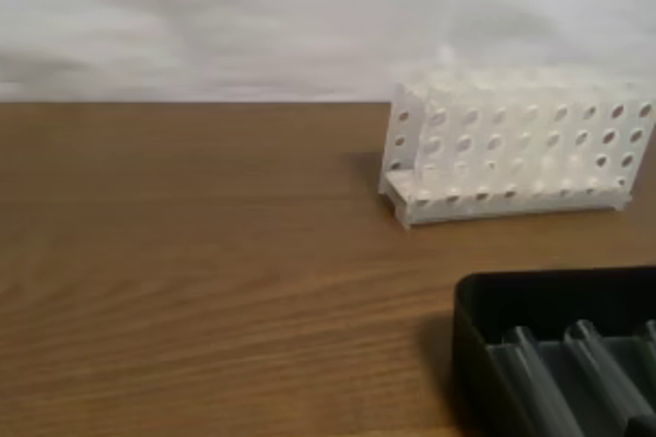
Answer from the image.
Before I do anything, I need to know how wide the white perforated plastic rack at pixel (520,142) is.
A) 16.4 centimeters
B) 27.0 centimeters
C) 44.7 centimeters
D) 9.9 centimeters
D)
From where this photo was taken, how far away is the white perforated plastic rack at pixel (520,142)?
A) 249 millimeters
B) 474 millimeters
B)
